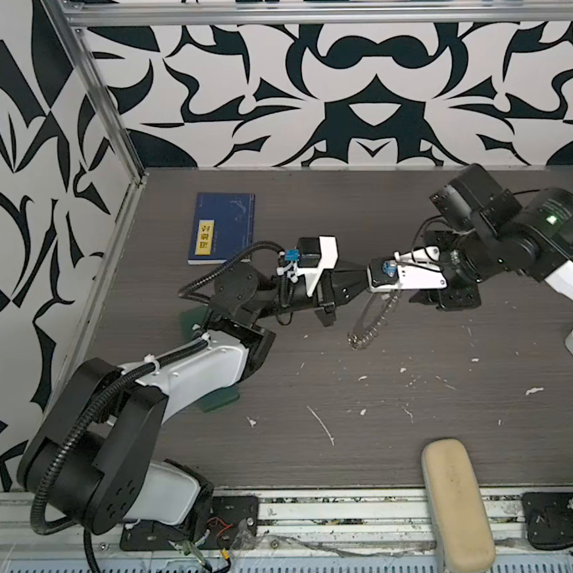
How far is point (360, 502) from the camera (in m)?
0.786
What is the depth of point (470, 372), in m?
0.913
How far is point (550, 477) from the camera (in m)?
0.809
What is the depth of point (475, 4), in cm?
96.6
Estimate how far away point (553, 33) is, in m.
1.005
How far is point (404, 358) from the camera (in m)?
0.922
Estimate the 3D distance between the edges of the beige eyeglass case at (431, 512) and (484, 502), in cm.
8.1
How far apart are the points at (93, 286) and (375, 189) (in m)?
0.676
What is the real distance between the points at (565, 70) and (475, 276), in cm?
69.9
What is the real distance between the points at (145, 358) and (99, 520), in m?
0.141
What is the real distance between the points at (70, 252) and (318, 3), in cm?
69.3
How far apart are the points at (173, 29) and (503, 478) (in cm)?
101.3
